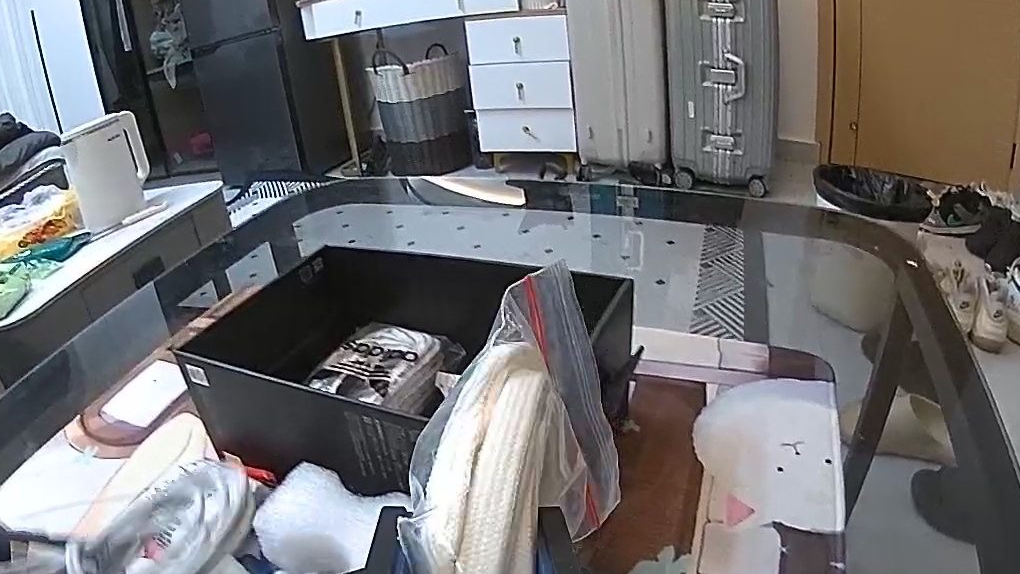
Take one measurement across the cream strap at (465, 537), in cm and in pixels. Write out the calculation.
Actual size ≈ 2.0 cm
Edges: (419, 532), (532, 545)
Apparent size = √((532 - 419)² + (545 - 532)²) = 114 px
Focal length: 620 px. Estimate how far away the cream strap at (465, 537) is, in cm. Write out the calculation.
Distance = focal length · actual size / apparent size = 620 · 2.0 / 114 = 10.9 cm
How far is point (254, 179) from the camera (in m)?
2.460
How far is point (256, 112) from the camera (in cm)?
224.1
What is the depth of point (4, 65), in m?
2.429
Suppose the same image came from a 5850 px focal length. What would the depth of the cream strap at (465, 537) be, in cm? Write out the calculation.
Distance = focal length · actual size / apparent size = 5850 · 2.0 / 114 = 102.6 cm
